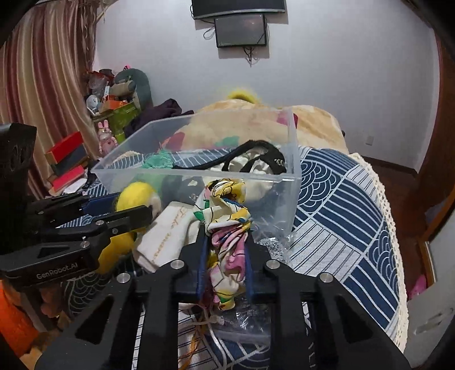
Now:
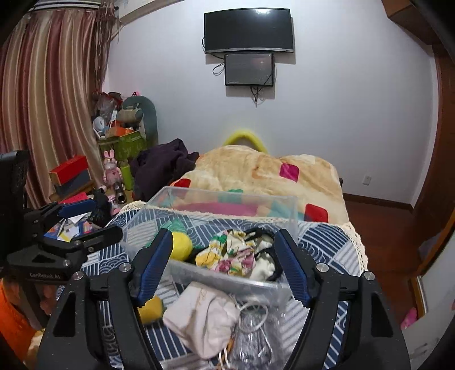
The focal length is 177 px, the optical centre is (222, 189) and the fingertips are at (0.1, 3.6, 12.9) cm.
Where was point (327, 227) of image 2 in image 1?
[333, 151]
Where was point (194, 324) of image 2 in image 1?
[166, 248]
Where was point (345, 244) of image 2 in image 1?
[356, 166]
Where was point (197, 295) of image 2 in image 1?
[175, 214]
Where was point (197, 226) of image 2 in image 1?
[185, 159]
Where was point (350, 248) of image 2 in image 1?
[362, 171]
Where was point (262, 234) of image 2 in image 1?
[254, 146]
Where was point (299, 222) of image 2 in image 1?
[299, 145]
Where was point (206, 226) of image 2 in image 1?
[195, 157]
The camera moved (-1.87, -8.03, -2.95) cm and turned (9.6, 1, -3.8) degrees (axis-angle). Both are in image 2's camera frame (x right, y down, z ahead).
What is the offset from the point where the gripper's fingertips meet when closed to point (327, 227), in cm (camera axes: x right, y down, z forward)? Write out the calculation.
Match in image 1: (333, 151)
Lens distortion: too large to triangulate
Depth ≈ 28.2 cm
Right of the camera ≈ 19.8 cm
Down from the camera ≈ 7.1 cm
Offset = (right, down, depth) − fingertips = (19.8, 7.1, 28.2) − (0.1, 3.6, 12.9) = (19.7, 3.5, 15.3) cm
Between the fingers? no
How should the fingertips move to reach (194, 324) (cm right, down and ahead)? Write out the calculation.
Match in image 1: (166, 248)
Lens distortion: too large to triangulate
Depth ≈ 13.8 cm
Right of the camera ≈ -2.9 cm
Down from the camera ≈ 13.7 cm
Offset = (right, down, depth) − fingertips = (-2.9, 13.7, 13.8) − (0.1, 3.6, 12.9) = (-3.0, 10.1, 0.9) cm
Between the fingers? no
